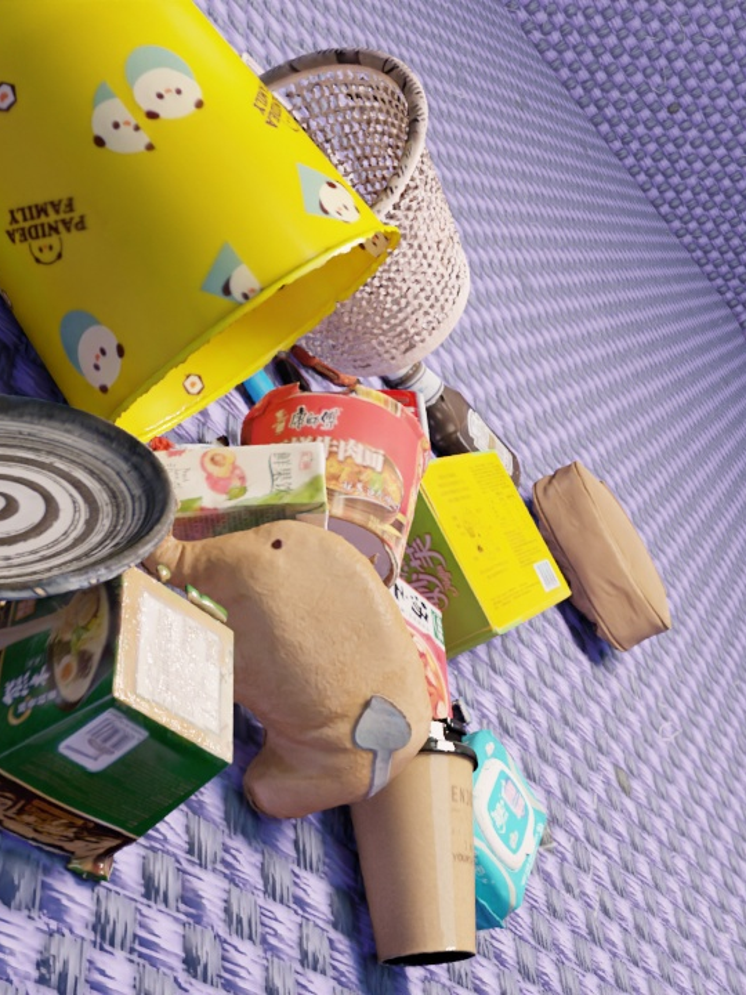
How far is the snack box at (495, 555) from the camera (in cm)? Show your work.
Edge pixels: (431, 460), (520, 624)
True span across the line of sight: about 16.3 cm
Span in pixels = sqrt((520 - 431)^2 + (624 - 460)^2) = 187 px
Focal length: about 1270 px
Distance from the camera = focal length * true span / span in pixels = 1270 * 16.3 / 187 = 110.7 cm
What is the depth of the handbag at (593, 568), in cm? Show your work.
Edge pixels: (557, 469), (642, 642)
True span across the line of sight: about 20.7 cm
Span in pixels = sqrt((642 - 557)^2 + (642 - 469)^2) = 193 px
Distance from the camera = focal length * true span / span in pixels = 1270 * 20.7 / 193 = 136.2 cm
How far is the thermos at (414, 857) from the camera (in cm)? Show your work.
Edge pixels: (434, 720), (437, 964)
True span across the line of sight: about 15.5 cm
Span in pixels = sqrt((437 - 434)^2 + (964 - 720)^2) = 244 px
Distance from the camera = focal length * true span / span in pixels = 1270 * 15.5 / 244 = 80.7 cm
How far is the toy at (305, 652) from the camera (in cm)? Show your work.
Edge pixels: (244, 530), (362, 801)
True span across the line of sight: about 17.5 cm
Span in pixels = sqrt((362 - 244)^2 + (801 - 530)^2) = 296 px
Distance from the camera = focal length * true span / span in pixels = 1270 * 17.5 / 296 = 75.1 cm
